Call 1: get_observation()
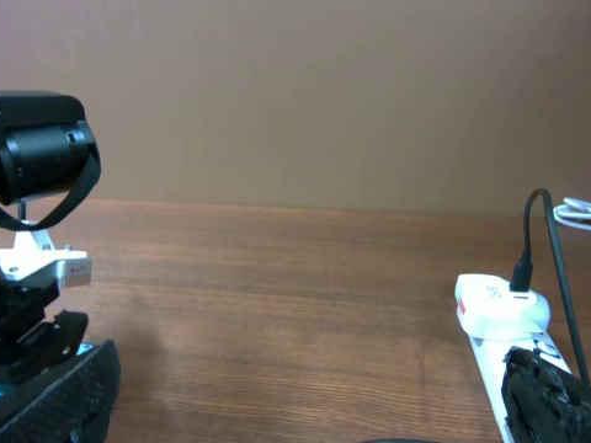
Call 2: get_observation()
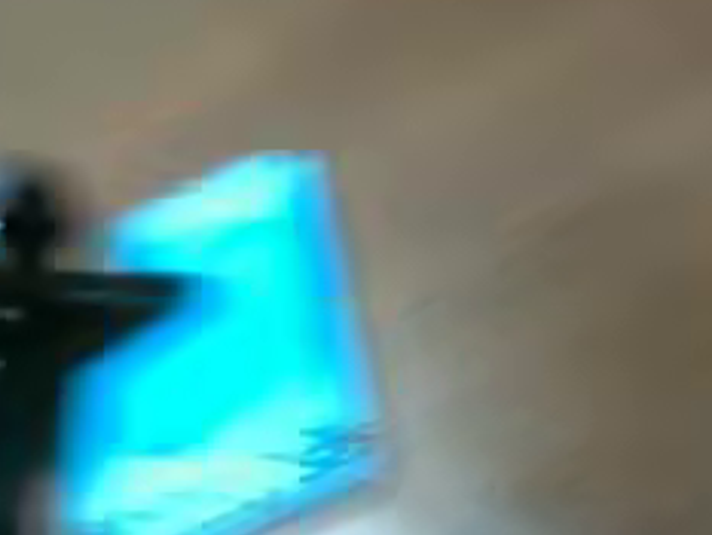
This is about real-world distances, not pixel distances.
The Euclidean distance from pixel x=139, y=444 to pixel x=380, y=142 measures 14.7 inches.
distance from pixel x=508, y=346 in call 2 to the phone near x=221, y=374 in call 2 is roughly 11.3 inches
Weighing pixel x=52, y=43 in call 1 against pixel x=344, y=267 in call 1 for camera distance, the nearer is pixel x=344, y=267 in call 1.
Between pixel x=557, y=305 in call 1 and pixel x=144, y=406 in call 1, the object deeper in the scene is pixel x=557, y=305 in call 1.
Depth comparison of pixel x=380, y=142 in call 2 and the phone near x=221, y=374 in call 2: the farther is pixel x=380, y=142 in call 2.
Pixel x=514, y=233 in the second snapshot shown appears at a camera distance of 21.4 inches.
